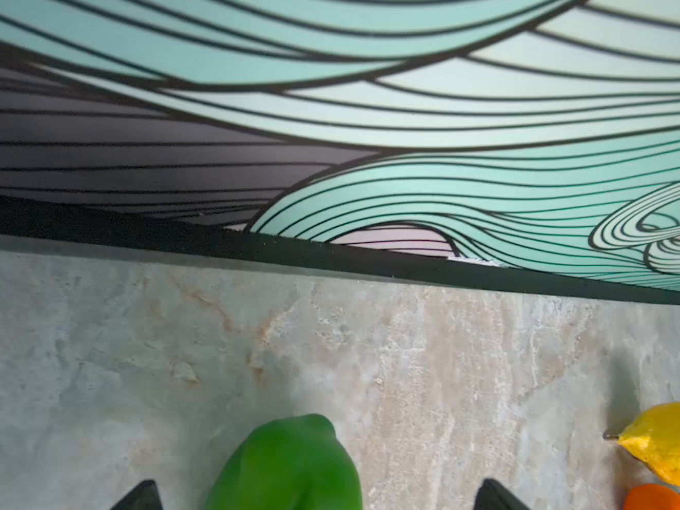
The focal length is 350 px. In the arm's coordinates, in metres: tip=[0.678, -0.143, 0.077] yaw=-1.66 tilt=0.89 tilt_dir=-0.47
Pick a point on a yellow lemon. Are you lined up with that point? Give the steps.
Yellow lemon: pixel (679, 438)
Going straight down, the gripper lands at: (299, 481)
Error right in the picture ≈ 0.276 m
Error up in the picture ≈ 0.007 m
Picture right, in the arm's axes = (cos(yaw), sin(yaw)) = (cos(-1.66), sin(-1.66)) = (-0.089, -0.996)
Picture up, in the arm's axes = (-sin(yaw), cos(yaw)) = (0.996, -0.089)
Move = error right × picture right + error up × picture up = 0.276 × (-0.089, -0.996) + 0.007 × (0.996, -0.089) = (-0.018, -0.276) m
Goal = tip + move = (0.678, -0.143) + (-0.018, -0.276) = (0.660, -0.419) m
Distance to move = √((-0.018)² + (-0.276)²) = 0.277 m
Lined up (within 0.02 m)? 0.277 ≥ 0.02, so no
